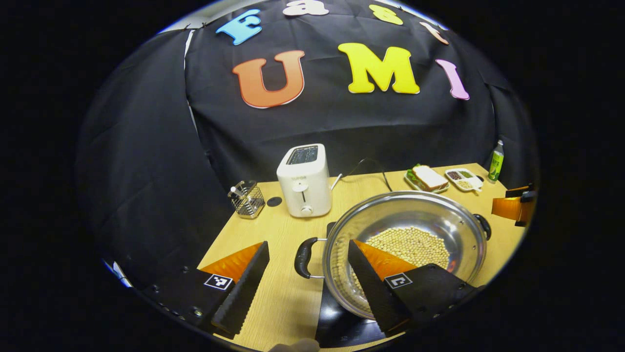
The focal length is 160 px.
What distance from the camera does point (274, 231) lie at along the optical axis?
0.359 meters

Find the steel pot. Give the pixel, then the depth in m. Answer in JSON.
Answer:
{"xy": [405, 210], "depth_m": 0.253}

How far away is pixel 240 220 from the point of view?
40.3cm

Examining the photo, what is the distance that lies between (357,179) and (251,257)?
48.6 cm

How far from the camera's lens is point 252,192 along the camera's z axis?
410 mm

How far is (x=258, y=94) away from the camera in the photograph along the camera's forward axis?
0.487m

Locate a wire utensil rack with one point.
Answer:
[248, 199]

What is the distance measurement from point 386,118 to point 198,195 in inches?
33.15

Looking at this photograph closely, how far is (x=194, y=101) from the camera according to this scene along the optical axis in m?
0.454

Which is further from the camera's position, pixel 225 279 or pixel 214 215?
pixel 214 215

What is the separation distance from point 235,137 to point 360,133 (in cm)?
49.6

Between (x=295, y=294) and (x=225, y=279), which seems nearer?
(x=225, y=279)

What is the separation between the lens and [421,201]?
0.237m

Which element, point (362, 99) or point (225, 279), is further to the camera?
point (362, 99)

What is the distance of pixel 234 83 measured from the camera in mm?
452

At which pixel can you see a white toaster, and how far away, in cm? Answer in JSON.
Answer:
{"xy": [304, 180], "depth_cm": 33.4}

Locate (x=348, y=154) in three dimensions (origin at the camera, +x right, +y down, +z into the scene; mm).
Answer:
(149, -107, 602)

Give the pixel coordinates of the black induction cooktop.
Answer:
(337, 319)

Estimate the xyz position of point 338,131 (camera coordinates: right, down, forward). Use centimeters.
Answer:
(10.2, -20.0, 56.0)

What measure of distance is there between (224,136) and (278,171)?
40.1cm

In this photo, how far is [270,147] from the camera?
0.588 metres
